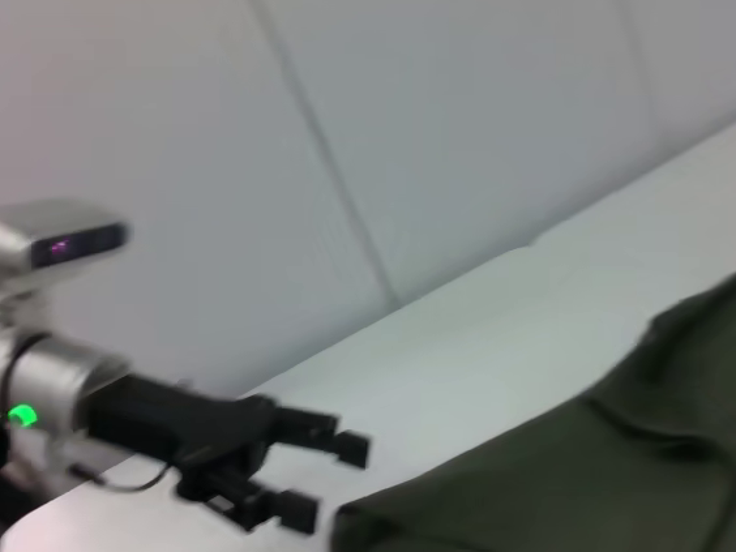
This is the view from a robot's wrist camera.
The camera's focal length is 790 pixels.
Answer this for the image: pixel (346,20) closer to the camera than pixel (124,527)? Return JSON. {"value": false}
Quick one: depth of pixel (182,231), in mm? Return JSON. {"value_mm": 768}
From this vantage point, how far off is pixel (696,362), in mm? Return JSON. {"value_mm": 506}
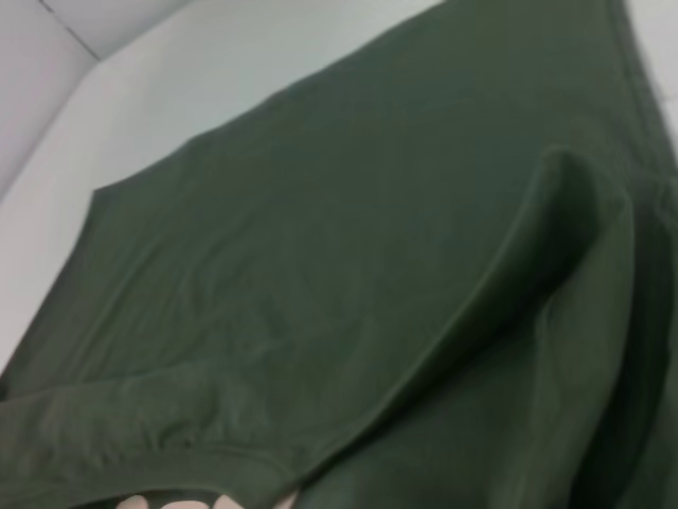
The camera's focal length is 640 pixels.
Answer this for the image: pixel (234,29) closer to the camera than pixel (530,440)? Return JSON. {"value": false}
Quick one: depth of pixel (392,87), in mm? Return JSON. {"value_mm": 470}
From this vantage point, how far off is pixel (473,46), in mm? Return JSON. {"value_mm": 440}
